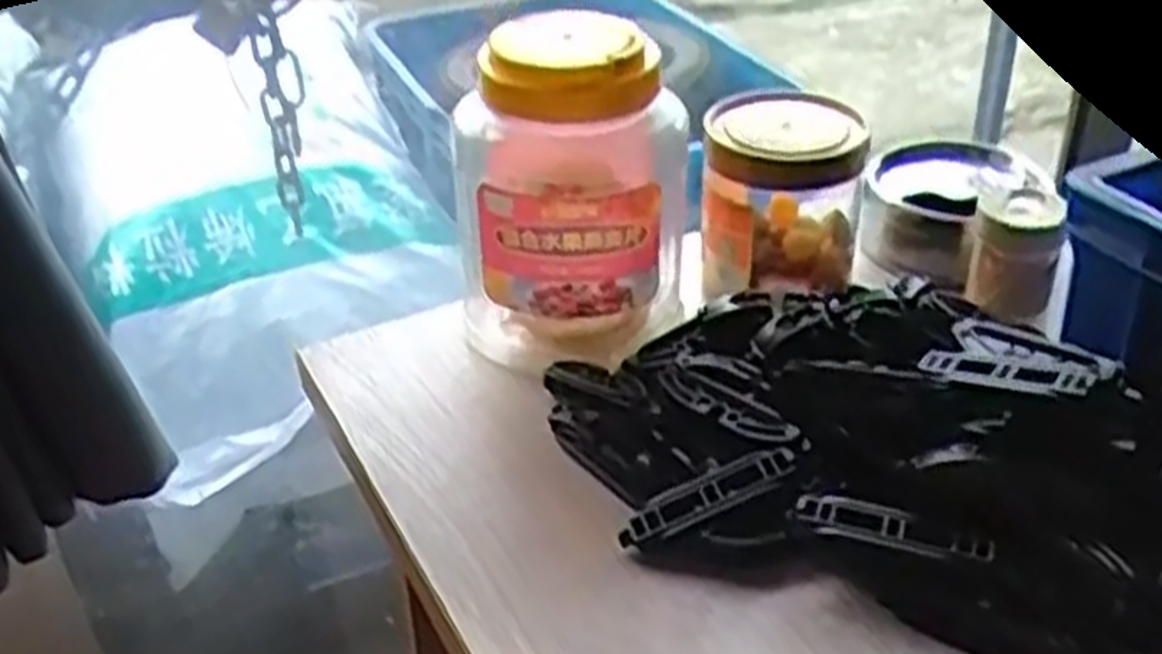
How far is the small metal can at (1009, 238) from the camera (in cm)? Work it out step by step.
Endpoints: (1023, 183), (1010, 321)
True size: about 7.4 cm
Size in the image = sqrt((1023 - 1010)^2 + (321 - 183)^2) = 139 px
Focal length: about 1150 px
Depth = focal length * true size / size in the image = 1150 * 7.4 / 139 = 61.2 cm
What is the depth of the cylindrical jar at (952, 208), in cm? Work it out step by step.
Endpoints: (861, 192), (1056, 192)
True size: about 11.6 cm
Size in the image = 1056 - 861 = 195 px
Depth = focal length * true size / size in the image = 1150 * 11.6 / 195 = 68.4 cm
